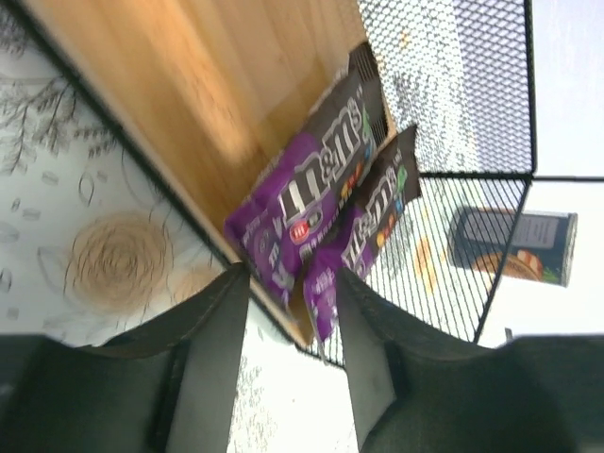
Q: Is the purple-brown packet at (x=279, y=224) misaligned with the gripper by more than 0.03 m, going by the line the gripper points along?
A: No
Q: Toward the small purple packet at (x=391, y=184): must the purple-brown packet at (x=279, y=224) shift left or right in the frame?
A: Right
